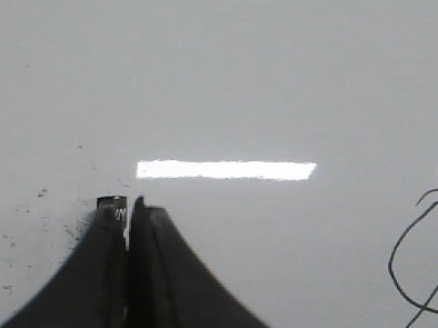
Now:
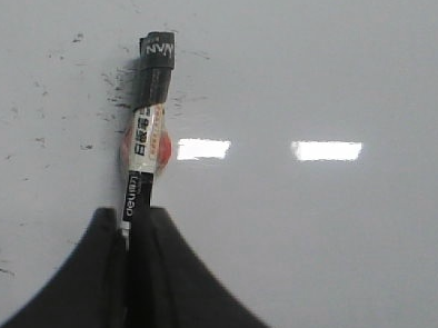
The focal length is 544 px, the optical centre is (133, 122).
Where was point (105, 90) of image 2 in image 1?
[66, 240]
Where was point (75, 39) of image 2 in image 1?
[39, 194]
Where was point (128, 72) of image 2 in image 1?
[87, 223]
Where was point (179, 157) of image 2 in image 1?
hidden
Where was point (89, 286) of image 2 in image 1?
on the gripper
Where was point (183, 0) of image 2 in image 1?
[135, 158]
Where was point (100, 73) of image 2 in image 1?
[62, 225]
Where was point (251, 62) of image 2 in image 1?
[193, 213]
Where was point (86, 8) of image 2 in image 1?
[49, 166]
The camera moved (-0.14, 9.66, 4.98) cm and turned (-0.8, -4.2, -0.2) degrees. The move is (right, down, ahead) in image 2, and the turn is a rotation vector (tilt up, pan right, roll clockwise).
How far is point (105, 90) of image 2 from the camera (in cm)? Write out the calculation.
Match in image 1: (66, 240)
Lens distortion: small
Corrected for the turn = (66, 240) rotated by (0.8, 4.2, 0.2) degrees = (106, 231)
Shift in y = 231 - 90 = 141 px
Pixels from centre = 231 - 122 = 109 px
Depth = (focal length * move down - pixels from centre * move ahead) / shift = (544 * 9.66 - 109 * 4.98) / 141 = (5255.04 - 542.82) / 141 = 4712.22 / 141 = 33.4 cm
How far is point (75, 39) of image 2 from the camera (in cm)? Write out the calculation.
Match in image 1: (39, 194)
Lens distortion: small
Corrected for the turn = (39, 194) rotated by (0.8, 4.2, 0.2) degrees = (80, 185)
Shift in y = 185 - 39 = 146 px
Pixels from centre = 185 - 122 = 63 px
Depth = (focal length * move down - pixels from centre * move ahead) / shift = (544 * 9.66 - 63 * 4.98) / 146 = (5255.04 - 313.74) / 146 = 4941.3 / 146 = 33.8 cm
